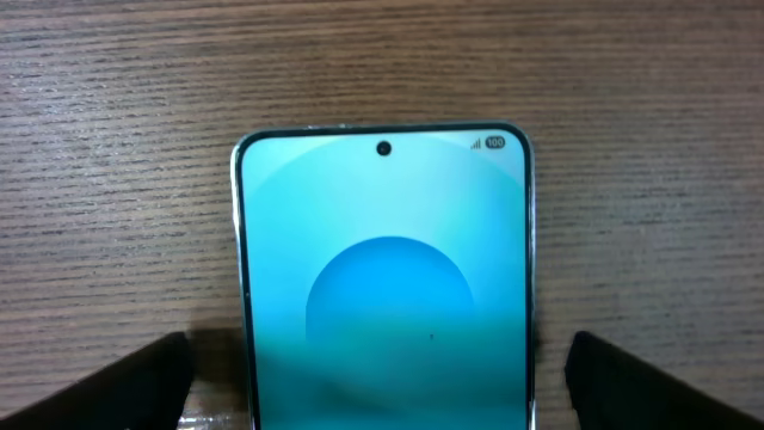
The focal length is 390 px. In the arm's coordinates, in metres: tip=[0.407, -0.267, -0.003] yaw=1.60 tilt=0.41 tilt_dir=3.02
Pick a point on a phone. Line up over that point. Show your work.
Phone: at (383, 210)
Where the gripper would land: (378, 348)
Offset right in the image ≈ 0.001 m
Offset up in the image ≈ 0.035 m
Image right, in the arm's axes = (cos(yaw), sin(yaw)) = (cos(1.60), sin(1.60)) = (-0.029, 1.000)
Image up, in the arm's axes = (-sin(yaw), cos(yaw)) = (-1.000, -0.029)
Move = offset right · image right + offset up · image up = 0.001 · (-0.029, 1.000) + 0.035 · (-1.000, -0.029) = (-0.035, 0.000) m
Target = tip + move = (0.407, -0.267) + (-0.035, 0.000) = (0.372, -0.267) m
Length of the move = √((-0.035)² + 0.000²) = 0.035 m
Lined up already (within 0.02 m)? 0.035 ≥ 0.02, so no
